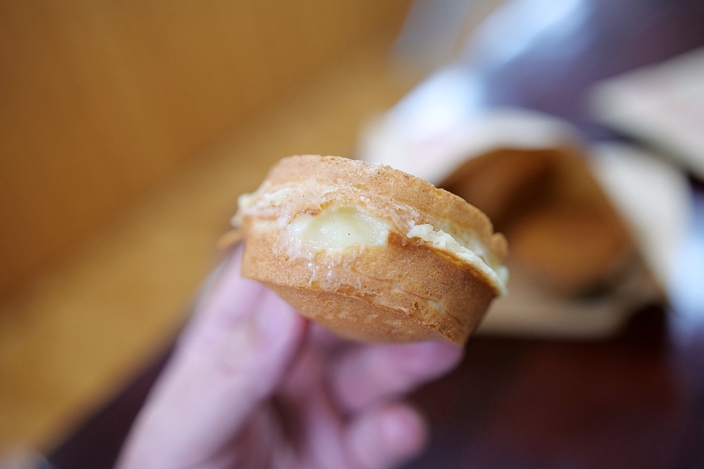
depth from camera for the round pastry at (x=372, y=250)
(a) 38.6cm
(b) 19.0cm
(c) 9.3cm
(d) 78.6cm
b

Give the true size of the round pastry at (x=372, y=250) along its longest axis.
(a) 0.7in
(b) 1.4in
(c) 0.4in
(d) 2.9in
d

